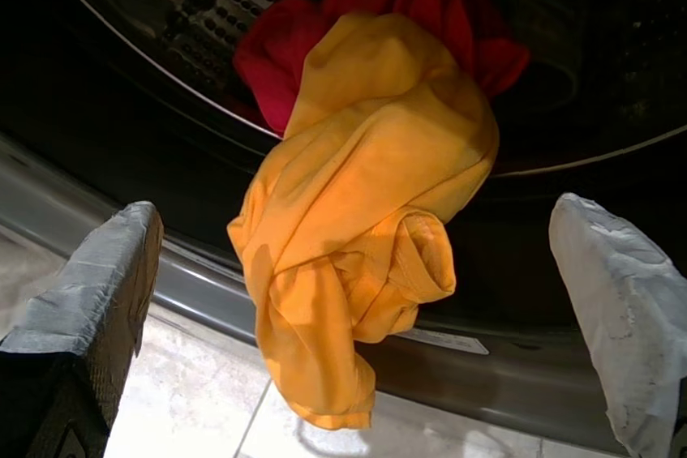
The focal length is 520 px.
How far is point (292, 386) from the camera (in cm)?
30.2
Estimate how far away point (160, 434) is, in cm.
64.7
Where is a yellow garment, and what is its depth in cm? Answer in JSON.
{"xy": [378, 164], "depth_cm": 25.6}
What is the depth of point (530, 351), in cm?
28.5
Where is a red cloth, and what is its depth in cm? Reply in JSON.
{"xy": [295, 23], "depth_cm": 34.8}
